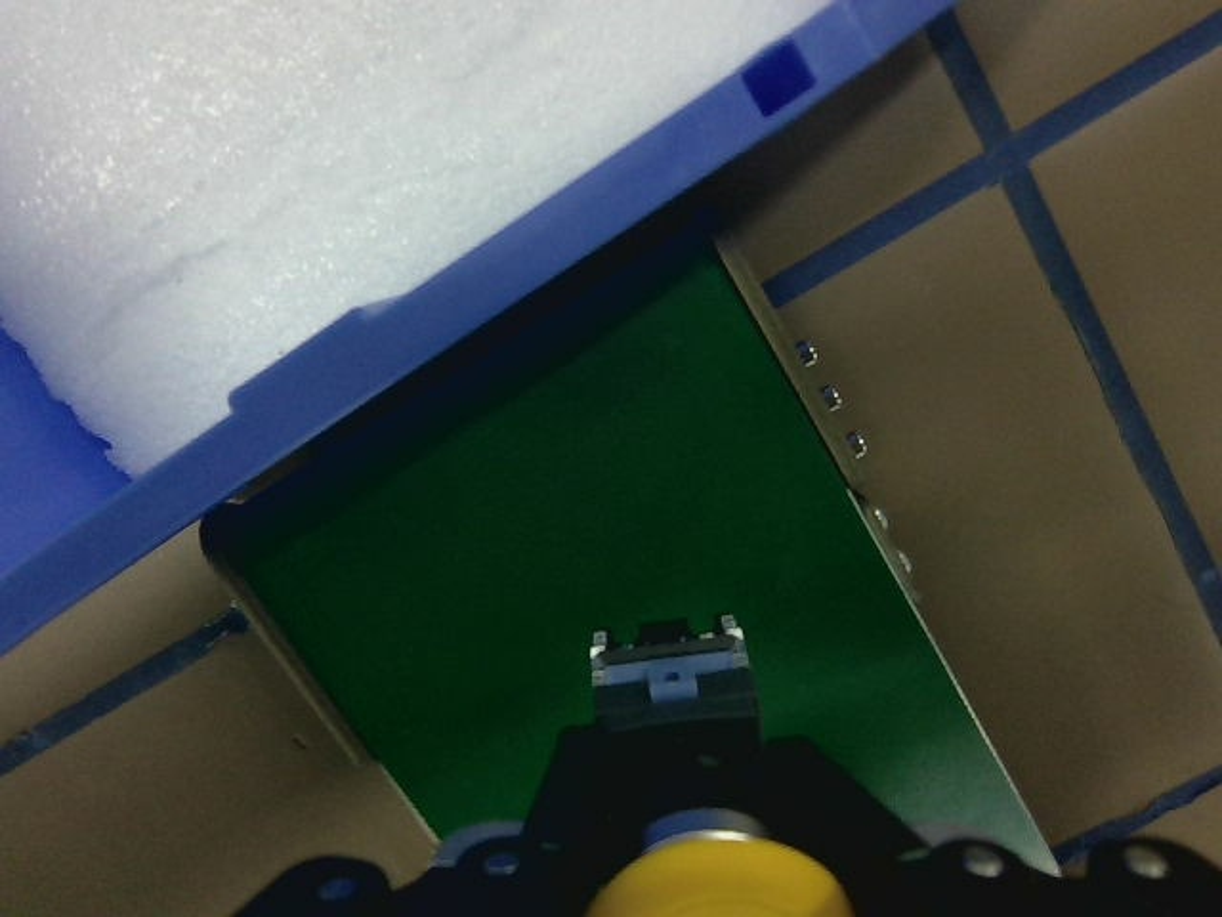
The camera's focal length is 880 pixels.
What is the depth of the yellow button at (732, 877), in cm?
10.9
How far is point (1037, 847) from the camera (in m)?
0.26
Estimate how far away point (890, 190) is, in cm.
25.3
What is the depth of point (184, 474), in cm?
17.7
